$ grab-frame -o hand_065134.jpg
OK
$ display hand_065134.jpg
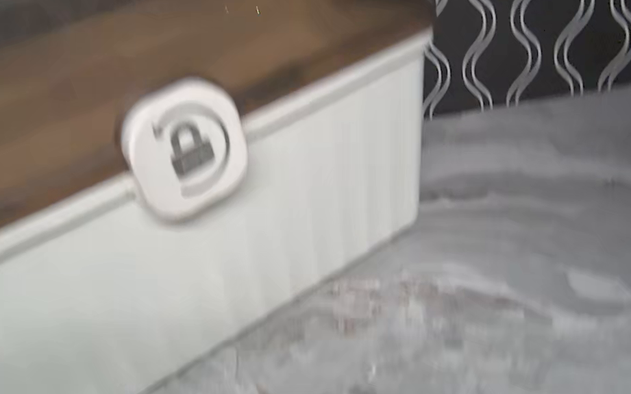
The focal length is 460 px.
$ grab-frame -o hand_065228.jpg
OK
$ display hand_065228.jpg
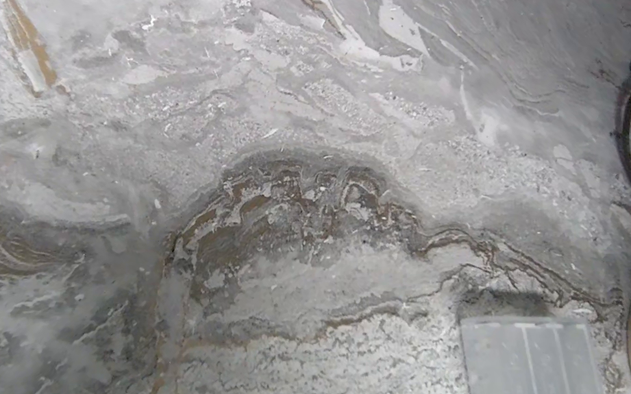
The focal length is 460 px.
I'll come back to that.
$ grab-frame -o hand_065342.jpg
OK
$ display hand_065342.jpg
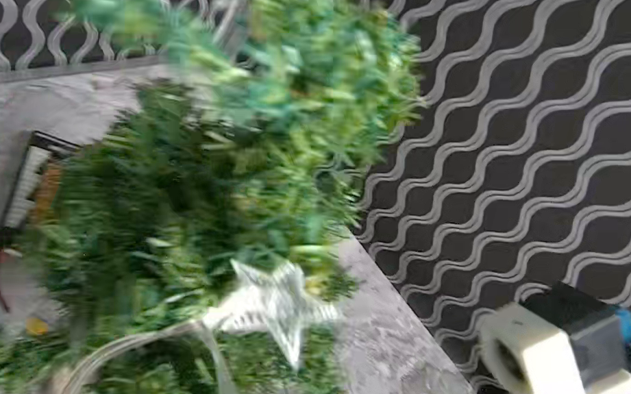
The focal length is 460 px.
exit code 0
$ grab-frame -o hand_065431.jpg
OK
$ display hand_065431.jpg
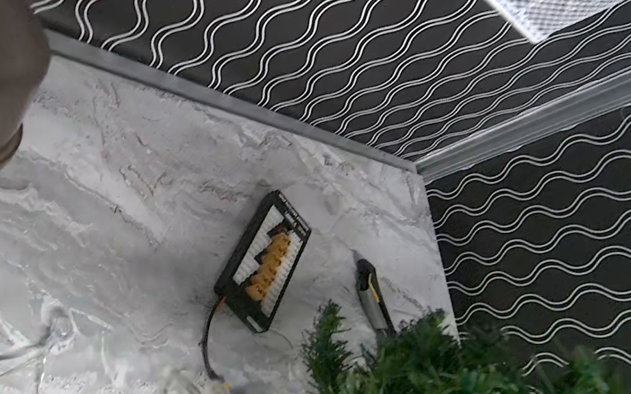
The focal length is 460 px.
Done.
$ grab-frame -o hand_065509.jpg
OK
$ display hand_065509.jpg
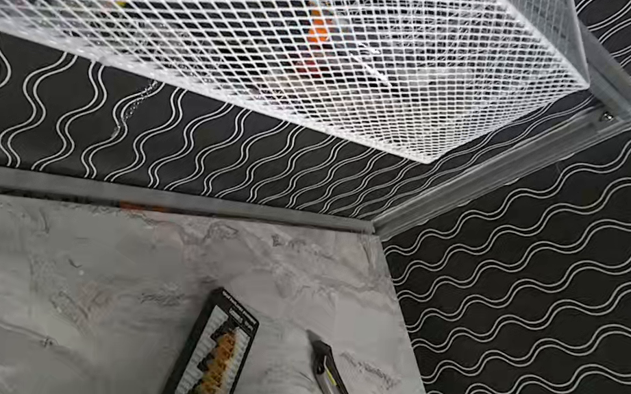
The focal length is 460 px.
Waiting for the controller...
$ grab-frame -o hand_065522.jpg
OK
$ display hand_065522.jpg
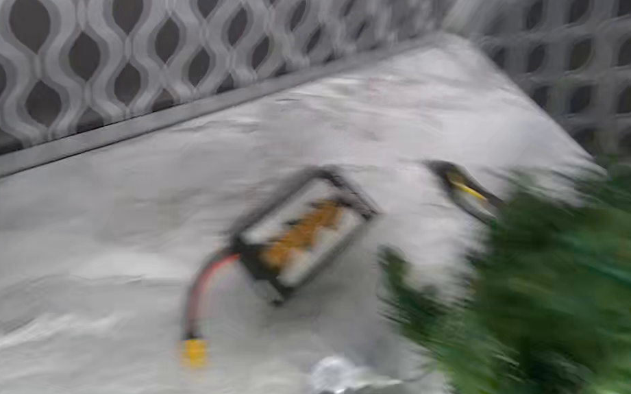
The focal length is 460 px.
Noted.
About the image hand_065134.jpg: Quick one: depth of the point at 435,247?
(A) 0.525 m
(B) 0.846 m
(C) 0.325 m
C
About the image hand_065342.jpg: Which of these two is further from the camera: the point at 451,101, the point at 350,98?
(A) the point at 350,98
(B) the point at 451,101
B
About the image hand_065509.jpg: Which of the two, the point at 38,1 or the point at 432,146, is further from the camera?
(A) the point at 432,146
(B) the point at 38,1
A
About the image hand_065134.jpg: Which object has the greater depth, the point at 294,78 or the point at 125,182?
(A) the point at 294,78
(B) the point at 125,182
A
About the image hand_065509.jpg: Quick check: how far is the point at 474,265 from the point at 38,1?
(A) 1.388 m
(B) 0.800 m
B
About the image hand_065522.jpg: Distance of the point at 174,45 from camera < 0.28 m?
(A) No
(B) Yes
A
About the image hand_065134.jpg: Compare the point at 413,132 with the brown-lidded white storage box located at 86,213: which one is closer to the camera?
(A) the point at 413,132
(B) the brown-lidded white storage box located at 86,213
B
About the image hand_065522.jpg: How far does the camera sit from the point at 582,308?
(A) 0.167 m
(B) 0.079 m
A
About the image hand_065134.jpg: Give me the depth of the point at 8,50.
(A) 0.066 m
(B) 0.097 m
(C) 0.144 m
C
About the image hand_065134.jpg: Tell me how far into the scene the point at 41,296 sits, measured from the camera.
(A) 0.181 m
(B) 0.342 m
A
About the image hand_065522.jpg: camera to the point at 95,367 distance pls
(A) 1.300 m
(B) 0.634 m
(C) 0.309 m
C
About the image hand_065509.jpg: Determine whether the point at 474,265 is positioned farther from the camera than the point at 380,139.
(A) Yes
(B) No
A
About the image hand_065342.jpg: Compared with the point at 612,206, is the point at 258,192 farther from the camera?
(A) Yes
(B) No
B
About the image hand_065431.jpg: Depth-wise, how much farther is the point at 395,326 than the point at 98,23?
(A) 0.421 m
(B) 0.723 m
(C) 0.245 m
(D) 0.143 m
C
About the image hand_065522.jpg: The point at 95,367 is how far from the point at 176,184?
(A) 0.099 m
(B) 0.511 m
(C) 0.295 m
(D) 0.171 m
D
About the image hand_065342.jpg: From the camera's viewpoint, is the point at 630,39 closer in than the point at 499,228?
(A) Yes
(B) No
A
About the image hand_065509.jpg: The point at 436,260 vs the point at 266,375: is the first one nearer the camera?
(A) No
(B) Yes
A
